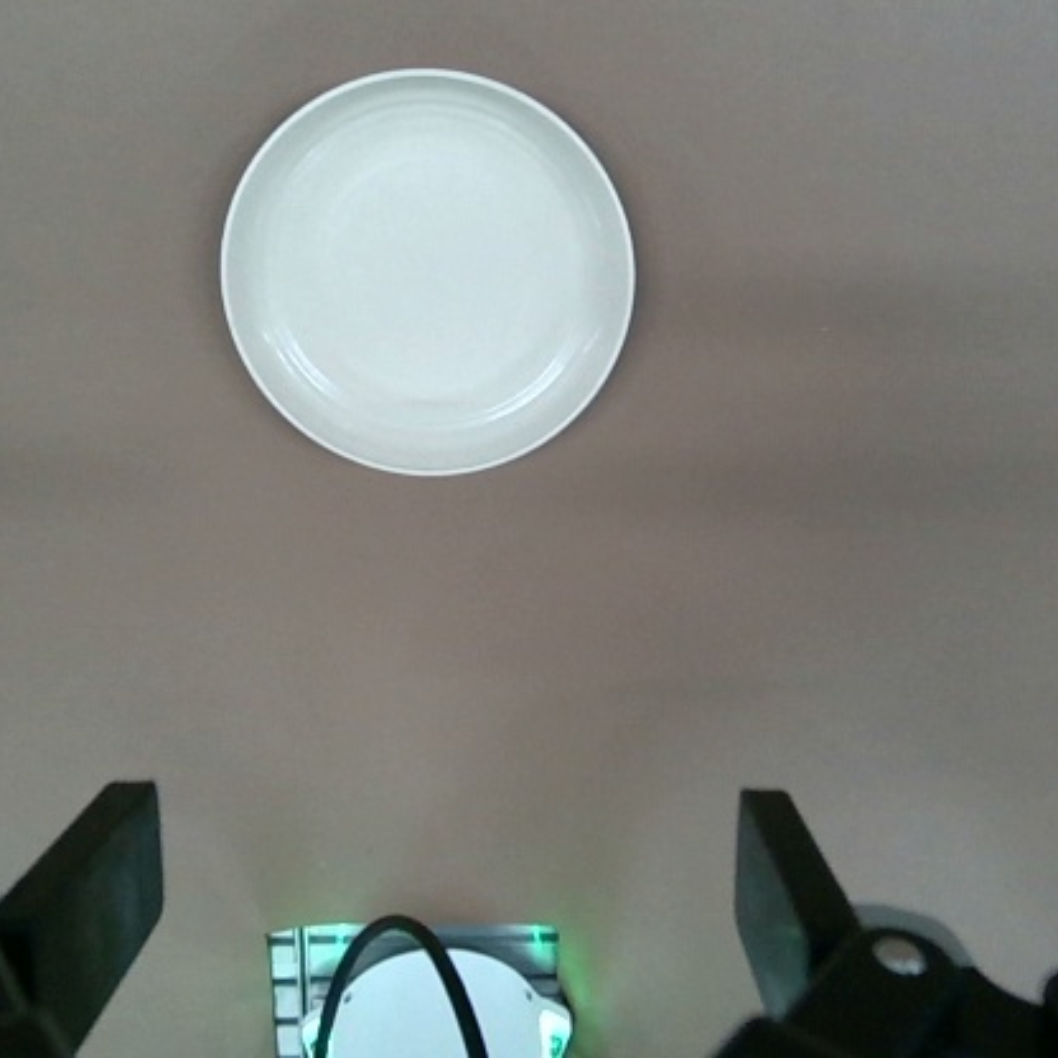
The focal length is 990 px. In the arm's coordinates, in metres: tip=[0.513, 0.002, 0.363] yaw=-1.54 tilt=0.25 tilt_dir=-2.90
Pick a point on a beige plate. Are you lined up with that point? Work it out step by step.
Beige plate: pixel (428, 270)
Going straight down, the gripper lands at: (454, 318)
Error right in the picture: about -0.012 m
Error up in the picture: about 0.025 m
Picture right, in the arm's axes = (cos(yaw), sin(yaw)) = (cos(-1.54), sin(-1.54)) = (0.031, -1.000)
Picture up, in the arm's axes = (-sin(yaw), cos(yaw)) = (1.000, 0.031)
Move = error right * picture right + error up * picture up = -0.012 * (0.031, -1.000) + 0.025 * (1.000, 0.031) = (0.025, 0.013) m
Goal = tip + move = (0.513, 0.002) + (0.025, 0.013) = (0.538, 0.015) m
Distance to move = sqrt(0.025^2 + 0.013^2) = 0.028 m
Lined up (within 0.02 m)? 0.028 >= 0.02, so no
